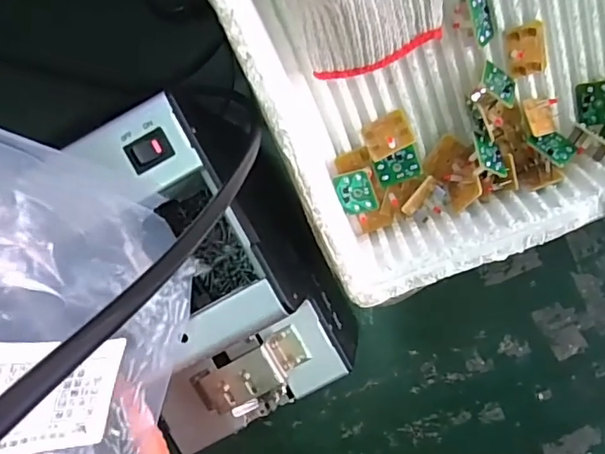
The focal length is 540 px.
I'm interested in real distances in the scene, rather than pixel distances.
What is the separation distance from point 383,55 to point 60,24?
307 millimetres

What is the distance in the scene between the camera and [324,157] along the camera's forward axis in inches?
14.18

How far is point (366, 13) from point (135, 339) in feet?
0.673

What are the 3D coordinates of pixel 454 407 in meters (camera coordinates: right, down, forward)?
(0.118, 0.140, 0.395)

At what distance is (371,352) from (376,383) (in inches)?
0.98

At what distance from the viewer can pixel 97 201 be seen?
0.240 metres

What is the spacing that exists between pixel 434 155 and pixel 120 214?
203 millimetres

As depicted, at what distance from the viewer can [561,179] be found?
33.5 centimetres

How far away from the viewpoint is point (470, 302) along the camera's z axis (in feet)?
1.285

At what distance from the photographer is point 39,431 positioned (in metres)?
0.221

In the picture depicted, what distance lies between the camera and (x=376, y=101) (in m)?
0.348

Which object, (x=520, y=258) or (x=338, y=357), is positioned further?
(x=520, y=258)

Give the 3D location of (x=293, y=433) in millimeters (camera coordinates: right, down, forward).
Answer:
(-7, 164, 417)

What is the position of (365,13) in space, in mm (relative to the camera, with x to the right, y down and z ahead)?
(35, -113, 296)

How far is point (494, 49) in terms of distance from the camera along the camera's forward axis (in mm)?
334

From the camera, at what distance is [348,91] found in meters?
0.348

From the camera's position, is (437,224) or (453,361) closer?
(437,224)

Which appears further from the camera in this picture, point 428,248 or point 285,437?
point 285,437

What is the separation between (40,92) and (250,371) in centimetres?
33.0

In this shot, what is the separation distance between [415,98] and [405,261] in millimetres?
104

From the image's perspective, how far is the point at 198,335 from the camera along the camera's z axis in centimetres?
27.4
